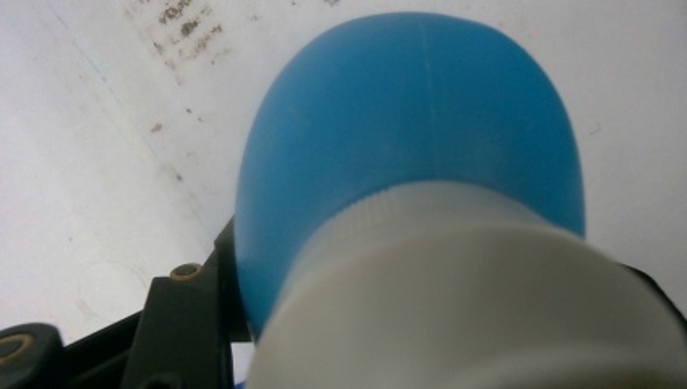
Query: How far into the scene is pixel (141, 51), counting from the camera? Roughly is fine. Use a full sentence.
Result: The distance between the camera and pixel (141, 51) comes out to 20 cm.
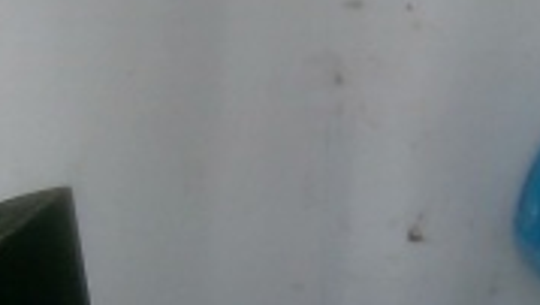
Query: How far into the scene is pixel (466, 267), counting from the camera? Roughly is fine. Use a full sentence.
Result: The distance between the camera and pixel (466, 267) comes out to 28 cm.
